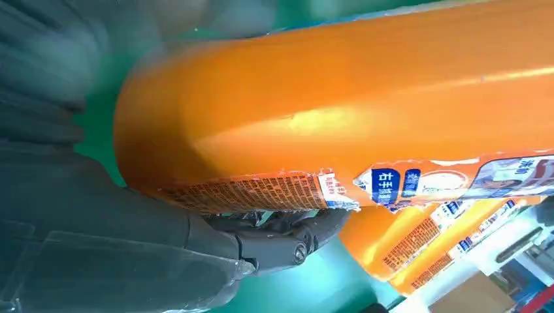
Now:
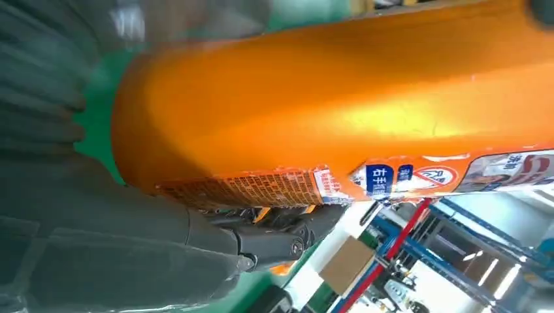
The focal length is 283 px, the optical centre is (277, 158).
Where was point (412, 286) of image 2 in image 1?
out of view
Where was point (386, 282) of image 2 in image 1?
out of view
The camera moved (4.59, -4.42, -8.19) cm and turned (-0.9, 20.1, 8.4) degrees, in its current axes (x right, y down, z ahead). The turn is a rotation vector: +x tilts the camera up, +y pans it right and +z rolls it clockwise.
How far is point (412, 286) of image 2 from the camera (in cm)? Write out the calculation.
Match in image 1: out of view, so can't triangulate
Depth by eye ≈ 349.4 cm
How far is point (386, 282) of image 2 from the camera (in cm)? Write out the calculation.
Match in image 1: out of view, so can't triangulate
Depth by eye ≈ 352.3 cm
